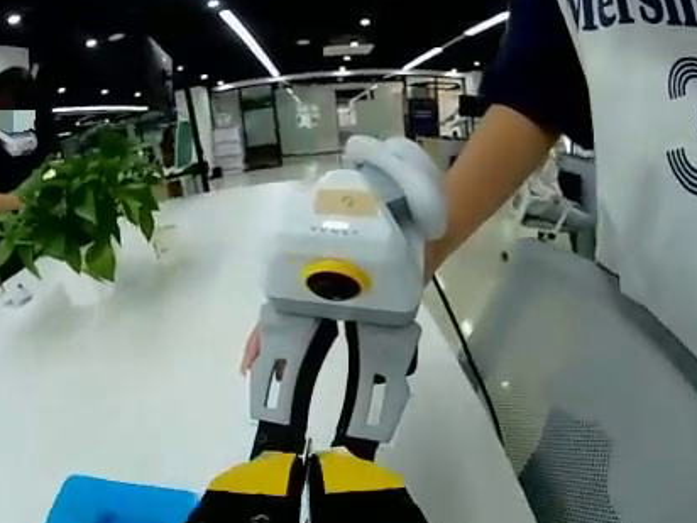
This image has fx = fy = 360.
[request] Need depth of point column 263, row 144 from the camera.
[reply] 5657 mm.
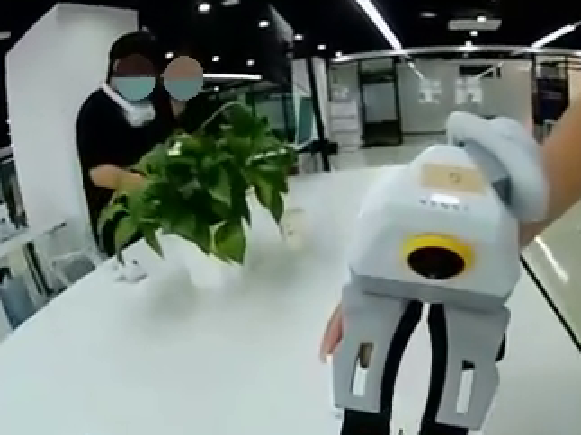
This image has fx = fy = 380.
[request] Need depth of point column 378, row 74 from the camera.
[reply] 5659 mm.
